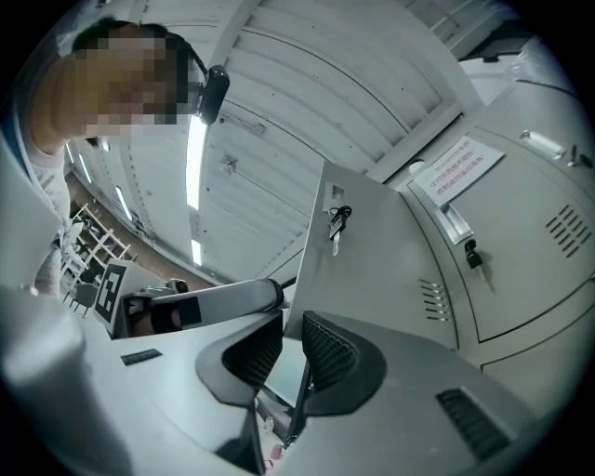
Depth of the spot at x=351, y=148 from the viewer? About 44.8 in.
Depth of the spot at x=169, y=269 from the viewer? About 136.2 in.
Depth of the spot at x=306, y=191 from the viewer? About 63.4 in.
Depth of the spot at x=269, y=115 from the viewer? About 41.5 in.
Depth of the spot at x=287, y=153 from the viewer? About 51.8 in.
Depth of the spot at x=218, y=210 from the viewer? About 83.5 in.
